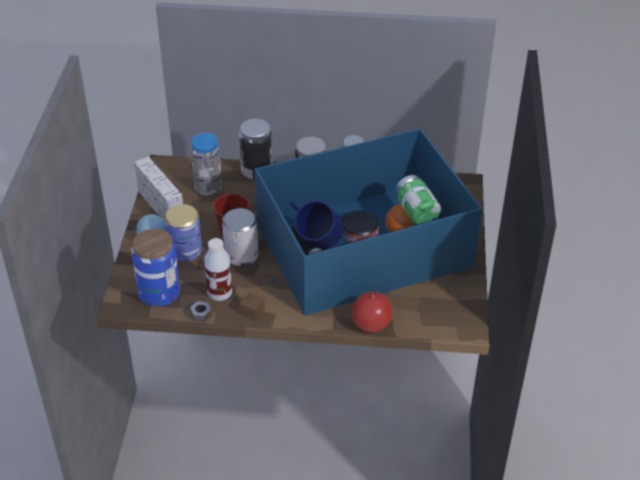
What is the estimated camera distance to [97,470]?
2.878 m

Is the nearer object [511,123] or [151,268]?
[151,268]

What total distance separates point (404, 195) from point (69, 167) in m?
0.773

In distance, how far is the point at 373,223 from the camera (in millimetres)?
2398

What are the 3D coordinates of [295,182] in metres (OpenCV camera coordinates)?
(-0.055, -0.129, 2.396)

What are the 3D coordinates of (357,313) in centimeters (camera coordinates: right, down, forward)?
(7.6, 14.9, 217.2)

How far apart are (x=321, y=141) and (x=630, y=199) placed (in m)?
1.888

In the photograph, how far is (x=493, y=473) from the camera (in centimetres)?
250.6

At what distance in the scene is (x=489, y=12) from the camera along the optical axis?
4.918 m

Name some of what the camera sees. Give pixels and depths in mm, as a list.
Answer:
- can [359,226]: 2390 mm

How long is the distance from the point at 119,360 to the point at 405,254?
114.8 cm

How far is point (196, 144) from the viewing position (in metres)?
2.435

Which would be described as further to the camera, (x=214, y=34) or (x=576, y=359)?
(x=576, y=359)

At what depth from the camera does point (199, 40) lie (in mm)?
2697

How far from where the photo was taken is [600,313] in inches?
139.27

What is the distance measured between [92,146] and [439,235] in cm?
92.9

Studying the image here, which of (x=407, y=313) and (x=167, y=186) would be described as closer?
(x=407, y=313)

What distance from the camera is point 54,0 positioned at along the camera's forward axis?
195.96 inches
